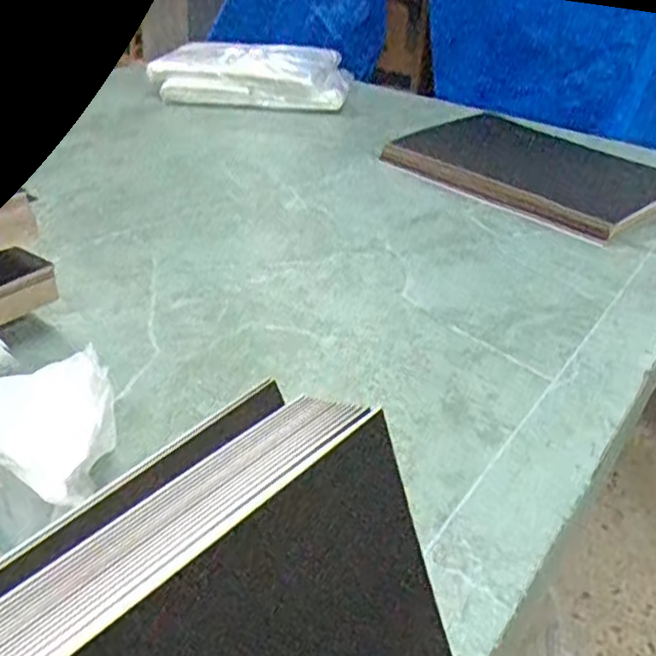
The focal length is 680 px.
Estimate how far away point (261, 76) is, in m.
1.309
